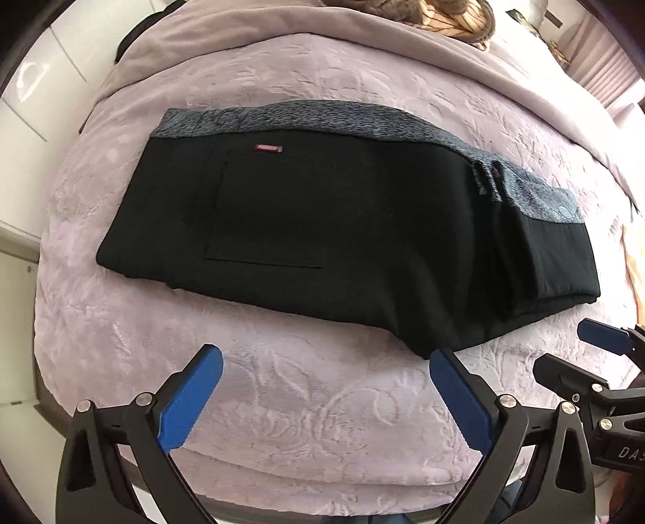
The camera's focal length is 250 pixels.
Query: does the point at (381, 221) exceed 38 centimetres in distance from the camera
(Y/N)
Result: N
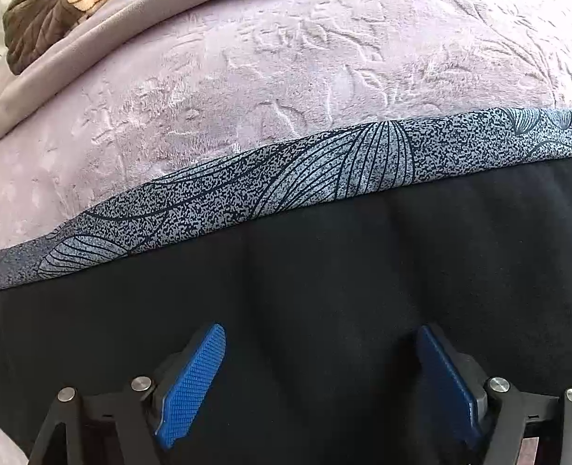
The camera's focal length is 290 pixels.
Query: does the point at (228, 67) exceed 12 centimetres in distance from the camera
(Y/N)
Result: Y
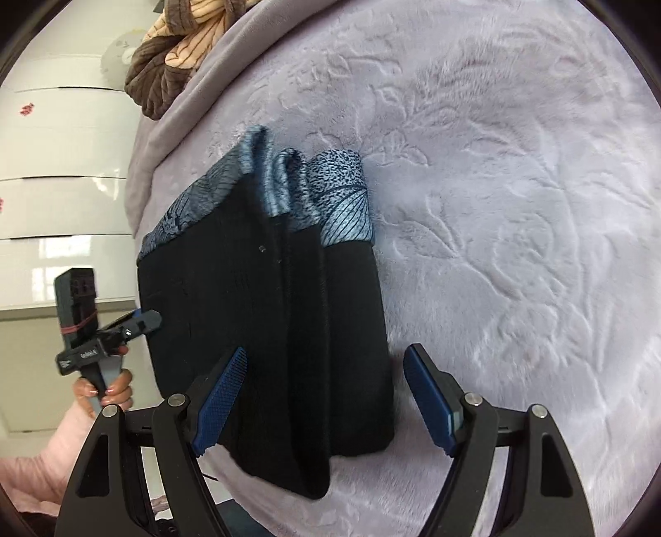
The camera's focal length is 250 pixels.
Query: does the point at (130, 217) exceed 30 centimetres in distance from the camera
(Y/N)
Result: Y
